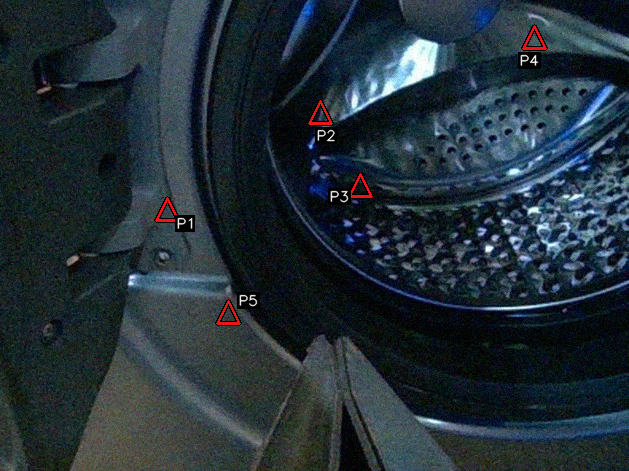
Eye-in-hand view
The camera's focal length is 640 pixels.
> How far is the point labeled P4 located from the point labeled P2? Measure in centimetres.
25.1 cm
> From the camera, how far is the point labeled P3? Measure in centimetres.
80.0 cm
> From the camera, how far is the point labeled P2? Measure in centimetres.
76.4 cm
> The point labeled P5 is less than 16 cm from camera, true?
no
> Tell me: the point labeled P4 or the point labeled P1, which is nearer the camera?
the point labeled P1
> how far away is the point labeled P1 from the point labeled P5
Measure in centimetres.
7.1 cm
